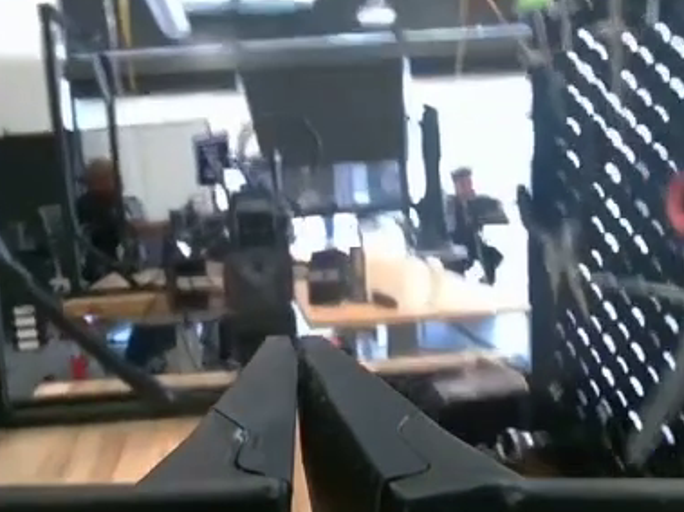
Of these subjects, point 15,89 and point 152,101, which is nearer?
point 15,89

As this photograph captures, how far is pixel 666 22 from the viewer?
38.7 cm

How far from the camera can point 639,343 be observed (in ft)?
1.408

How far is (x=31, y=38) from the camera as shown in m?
3.715

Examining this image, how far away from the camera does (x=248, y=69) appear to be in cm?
444.1

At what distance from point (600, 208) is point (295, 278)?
0.960 ft

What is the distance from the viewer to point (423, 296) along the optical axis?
7.004 feet

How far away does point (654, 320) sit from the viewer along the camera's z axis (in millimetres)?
417

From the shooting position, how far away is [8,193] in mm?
3467

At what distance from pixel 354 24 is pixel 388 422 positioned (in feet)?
15.849

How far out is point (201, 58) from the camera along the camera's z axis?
14.570 feet

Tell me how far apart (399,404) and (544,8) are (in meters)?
0.468

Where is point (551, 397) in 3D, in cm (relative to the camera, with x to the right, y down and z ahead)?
(17.4, 12.0, 51.8)

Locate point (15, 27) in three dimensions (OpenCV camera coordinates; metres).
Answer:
(-2.205, -1.548, 3.715)

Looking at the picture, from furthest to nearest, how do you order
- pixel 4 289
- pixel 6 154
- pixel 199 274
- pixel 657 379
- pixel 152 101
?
1. pixel 152 101
2. pixel 6 154
3. pixel 4 289
4. pixel 199 274
5. pixel 657 379

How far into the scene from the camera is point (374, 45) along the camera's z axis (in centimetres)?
456.0

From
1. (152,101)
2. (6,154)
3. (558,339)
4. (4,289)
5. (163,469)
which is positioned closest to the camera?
(163,469)

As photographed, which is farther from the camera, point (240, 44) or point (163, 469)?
point (240, 44)

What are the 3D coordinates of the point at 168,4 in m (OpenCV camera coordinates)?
(-1.309, -1.897, 4.305)

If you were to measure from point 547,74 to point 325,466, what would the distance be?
47.3cm

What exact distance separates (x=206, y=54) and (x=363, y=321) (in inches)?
128.64

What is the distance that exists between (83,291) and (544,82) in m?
2.000

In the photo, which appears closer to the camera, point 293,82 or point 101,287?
point 101,287
